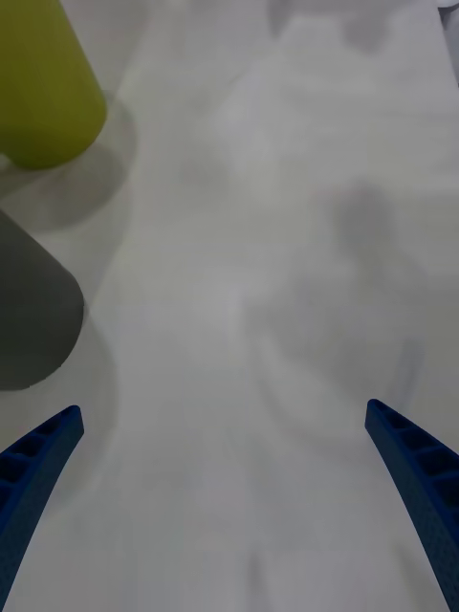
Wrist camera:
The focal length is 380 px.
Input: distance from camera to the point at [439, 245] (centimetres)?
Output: 36.4 cm
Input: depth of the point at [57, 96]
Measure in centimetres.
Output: 41.1 cm
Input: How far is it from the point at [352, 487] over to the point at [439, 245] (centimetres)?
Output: 24.0 cm
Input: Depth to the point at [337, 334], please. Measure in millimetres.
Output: 356 mm
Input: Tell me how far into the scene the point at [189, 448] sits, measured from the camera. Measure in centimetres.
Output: 34.7 cm
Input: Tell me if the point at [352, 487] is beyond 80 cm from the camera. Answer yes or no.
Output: no
